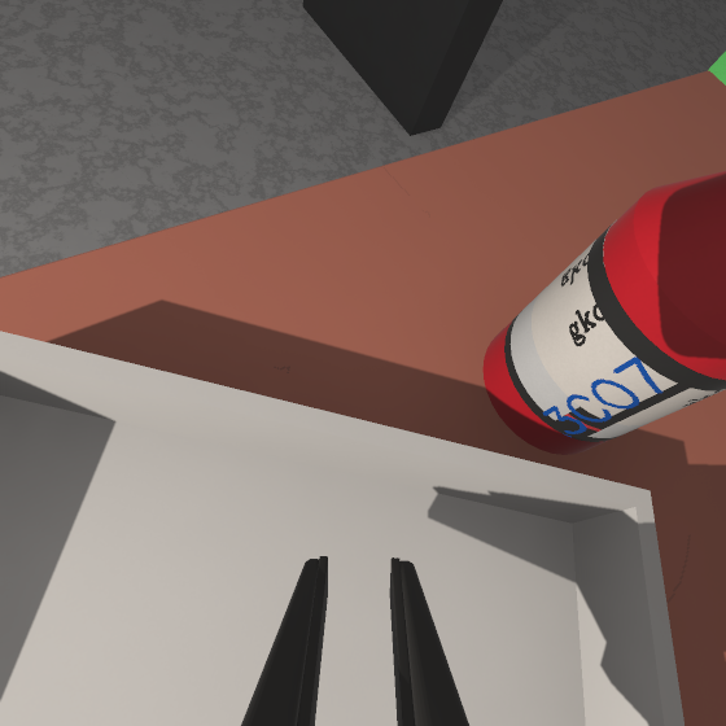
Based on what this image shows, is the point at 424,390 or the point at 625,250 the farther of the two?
the point at 424,390

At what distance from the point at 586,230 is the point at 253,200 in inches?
48.82

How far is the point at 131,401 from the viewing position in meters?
0.12

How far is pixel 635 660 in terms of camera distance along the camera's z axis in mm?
124

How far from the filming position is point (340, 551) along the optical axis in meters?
0.14

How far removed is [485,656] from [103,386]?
4.71 inches

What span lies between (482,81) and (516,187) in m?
2.02

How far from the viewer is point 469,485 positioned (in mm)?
140

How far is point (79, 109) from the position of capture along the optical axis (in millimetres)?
1316

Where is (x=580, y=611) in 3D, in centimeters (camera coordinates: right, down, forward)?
(6.4, 7.3, 14.6)

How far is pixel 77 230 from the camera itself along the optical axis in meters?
1.16

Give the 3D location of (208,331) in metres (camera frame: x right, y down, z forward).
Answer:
(-0.049, -0.010, 0.157)

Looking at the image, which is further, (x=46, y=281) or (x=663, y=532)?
(x=663, y=532)

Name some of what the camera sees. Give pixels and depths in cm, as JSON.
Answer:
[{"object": "bottle", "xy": [621, 326], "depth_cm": 12.2}]

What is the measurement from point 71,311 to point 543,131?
0.24m

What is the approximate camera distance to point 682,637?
0.512 ft

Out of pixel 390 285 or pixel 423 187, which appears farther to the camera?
pixel 423 187

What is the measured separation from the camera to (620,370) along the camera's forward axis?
0.422ft
